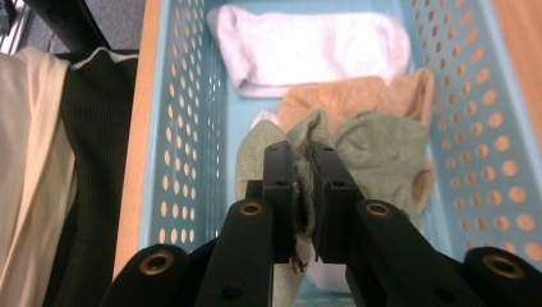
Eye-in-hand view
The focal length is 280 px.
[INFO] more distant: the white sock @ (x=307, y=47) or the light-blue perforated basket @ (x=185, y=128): The white sock
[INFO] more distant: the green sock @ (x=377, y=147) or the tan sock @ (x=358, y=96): The tan sock
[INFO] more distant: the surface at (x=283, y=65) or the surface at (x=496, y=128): The surface at (x=283, y=65)
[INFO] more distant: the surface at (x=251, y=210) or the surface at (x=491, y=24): The surface at (x=491, y=24)
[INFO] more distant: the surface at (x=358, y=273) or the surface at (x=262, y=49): The surface at (x=262, y=49)
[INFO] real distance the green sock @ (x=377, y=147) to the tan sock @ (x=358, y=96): 54 mm
